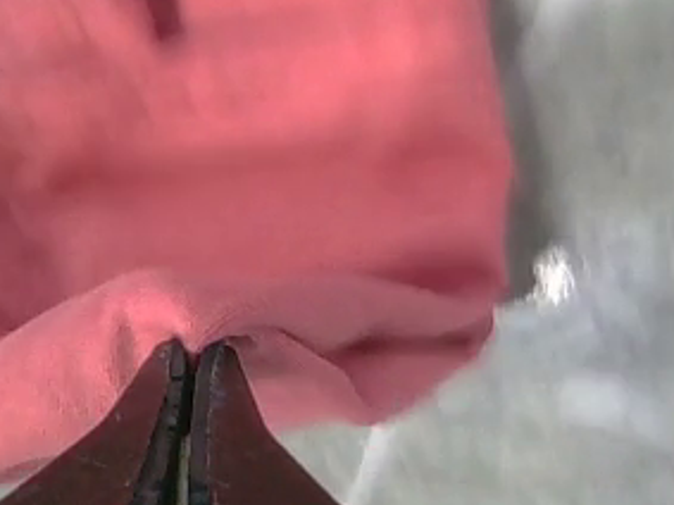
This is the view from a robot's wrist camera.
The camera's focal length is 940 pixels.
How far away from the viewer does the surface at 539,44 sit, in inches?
8.8 inches

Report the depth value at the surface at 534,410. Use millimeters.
248 millimeters

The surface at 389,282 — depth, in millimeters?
225 millimeters

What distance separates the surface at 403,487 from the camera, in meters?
0.270 meters

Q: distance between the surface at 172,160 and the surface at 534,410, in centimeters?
12.0 centimeters

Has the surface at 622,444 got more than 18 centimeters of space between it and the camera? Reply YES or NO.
YES

